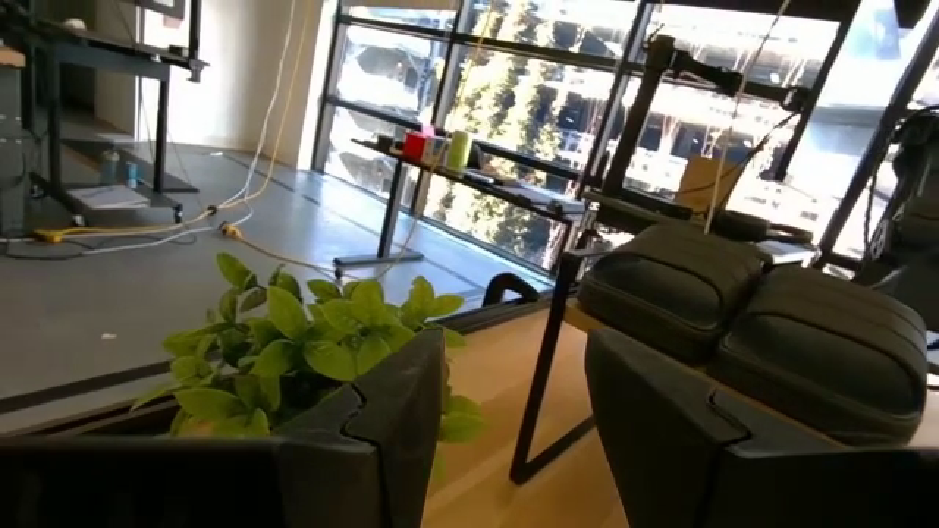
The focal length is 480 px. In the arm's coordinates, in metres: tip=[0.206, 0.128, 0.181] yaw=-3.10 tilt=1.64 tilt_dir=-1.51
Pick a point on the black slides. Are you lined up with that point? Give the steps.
Black slides: pixel (734, 294)
Going straight down, the gripper lands: below the image
Gap right in the image ≈ 0.154 m
Gap up in the image ≈ 0.172 m
Image right, in the arm's axes = (cos(yaw), sin(yaw)) = (cos(-3.10), sin(-3.10)) = (-0.999, -0.042)
Image up, in the arm's axes = (-sin(yaw), cos(yaw)) = (0.042, -0.999)
Move = gap right * image right + gap up * image up = 0.154 * (-0.999, -0.042) + 0.172 * (0.042, -0.999) = (-0.147, -0.178) m
Target = tip + move = (0.206, 0.128) + (-0.147, -0.178) = (0.059, -0.050) m
Distance to move = sqrt((-0.147)^2 + (-0.178)^2) = 0.231 m
Lined up (within 0.02 m)? 0.231 >= 0.02, so no
